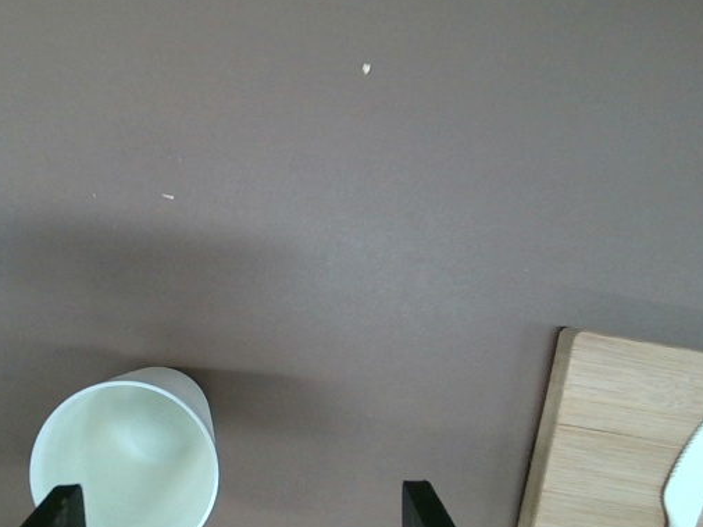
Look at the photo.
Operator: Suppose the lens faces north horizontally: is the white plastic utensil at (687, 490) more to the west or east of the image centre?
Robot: east
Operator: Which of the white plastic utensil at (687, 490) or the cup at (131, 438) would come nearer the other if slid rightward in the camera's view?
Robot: the cup
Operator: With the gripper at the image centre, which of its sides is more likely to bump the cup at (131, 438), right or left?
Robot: left
